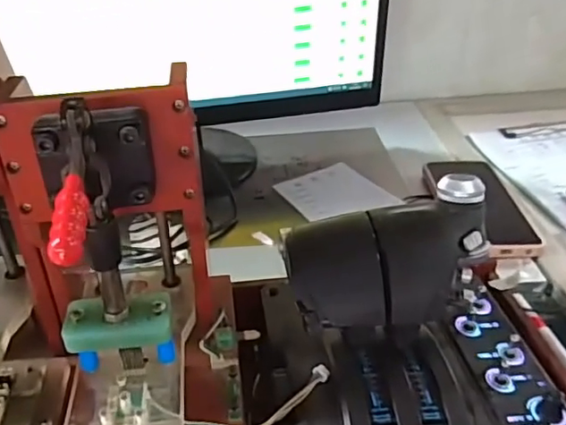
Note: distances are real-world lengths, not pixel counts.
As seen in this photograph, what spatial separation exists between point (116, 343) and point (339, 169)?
1.452 feet

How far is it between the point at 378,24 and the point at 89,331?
1.697ft

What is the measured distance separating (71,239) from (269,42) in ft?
1.673

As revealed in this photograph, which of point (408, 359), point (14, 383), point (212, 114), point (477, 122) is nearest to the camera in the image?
point (14, 383)

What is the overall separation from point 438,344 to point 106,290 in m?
0.242

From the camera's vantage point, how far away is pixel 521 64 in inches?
34.80

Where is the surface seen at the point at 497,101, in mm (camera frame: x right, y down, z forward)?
(329, -174, 882)

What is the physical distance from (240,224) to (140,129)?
0.366 m

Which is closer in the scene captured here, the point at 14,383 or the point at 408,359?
the point at 14,383

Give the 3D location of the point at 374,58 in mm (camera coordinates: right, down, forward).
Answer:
(112, -193, 692)

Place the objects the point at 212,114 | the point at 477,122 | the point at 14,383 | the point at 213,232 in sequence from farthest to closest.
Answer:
the point at 477,122
the point at 212,114
the point at 213,232
the point at 14,383

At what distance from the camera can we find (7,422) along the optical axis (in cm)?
32.8

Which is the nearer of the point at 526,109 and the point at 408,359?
the point at 408,359

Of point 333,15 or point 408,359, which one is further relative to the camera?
point 333,15

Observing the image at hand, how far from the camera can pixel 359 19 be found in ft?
2.158

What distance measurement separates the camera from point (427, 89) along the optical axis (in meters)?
0.903

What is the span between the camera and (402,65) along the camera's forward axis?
88.3 centimetres

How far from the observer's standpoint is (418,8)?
0.836m

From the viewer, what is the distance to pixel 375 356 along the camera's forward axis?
1.301 ft

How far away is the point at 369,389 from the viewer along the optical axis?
0.377 metres

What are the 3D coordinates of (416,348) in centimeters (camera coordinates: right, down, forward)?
(9.2, 9.4, 40.4)

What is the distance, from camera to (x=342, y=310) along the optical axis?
15.31 inches

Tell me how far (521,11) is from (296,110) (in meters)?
0.383
